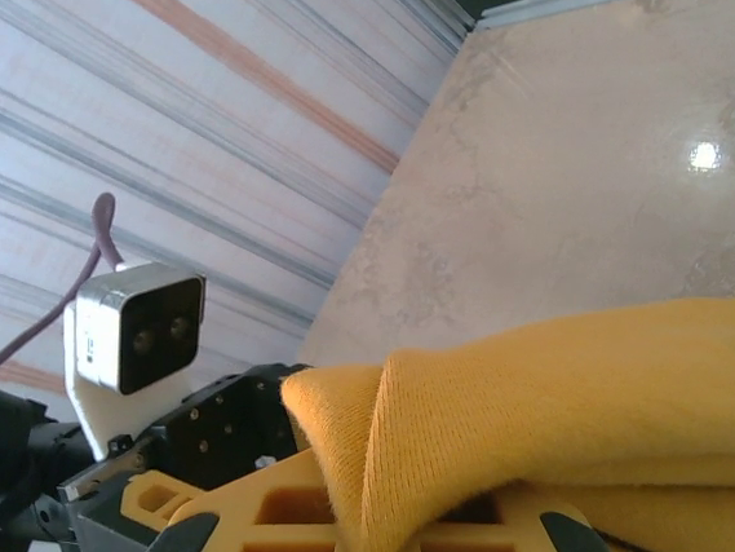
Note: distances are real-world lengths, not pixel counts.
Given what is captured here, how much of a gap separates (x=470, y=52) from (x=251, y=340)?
1.847 ft

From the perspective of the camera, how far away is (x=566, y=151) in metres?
0.520

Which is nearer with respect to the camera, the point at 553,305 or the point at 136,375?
the point at 136,375

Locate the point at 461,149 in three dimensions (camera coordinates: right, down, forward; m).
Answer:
(0.125, -0.168, 0.671)

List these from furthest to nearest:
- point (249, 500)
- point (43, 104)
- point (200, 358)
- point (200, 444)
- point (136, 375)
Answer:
point (200, 358), point (43, 104), point (200, 444), point (136, 375), point (249, 500)

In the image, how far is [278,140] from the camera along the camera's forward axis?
762mm

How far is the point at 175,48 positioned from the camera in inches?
26.39

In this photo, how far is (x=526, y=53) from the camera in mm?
644

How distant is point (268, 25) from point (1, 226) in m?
0.438

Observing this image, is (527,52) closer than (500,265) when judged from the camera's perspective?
No

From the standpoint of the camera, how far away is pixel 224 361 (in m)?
0.818

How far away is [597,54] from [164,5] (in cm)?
53.5

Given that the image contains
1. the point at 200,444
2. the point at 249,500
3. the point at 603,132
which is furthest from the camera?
the point at 603,132

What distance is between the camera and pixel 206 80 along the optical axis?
69.7 cm

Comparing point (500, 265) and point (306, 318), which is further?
point (306, 318)

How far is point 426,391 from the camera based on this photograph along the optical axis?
2.96 inches

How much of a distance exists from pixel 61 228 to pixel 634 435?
745mm

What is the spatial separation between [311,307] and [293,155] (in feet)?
0.820

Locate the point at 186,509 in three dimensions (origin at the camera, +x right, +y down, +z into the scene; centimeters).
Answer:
(-2.3, 3.0, 6.5)

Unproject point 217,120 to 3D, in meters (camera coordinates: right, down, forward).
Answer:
(-0.212, -0.219, 0.718)

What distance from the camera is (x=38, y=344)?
66.9 cm

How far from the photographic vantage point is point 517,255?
517 millimetres

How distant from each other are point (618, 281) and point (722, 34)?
0.239 meters
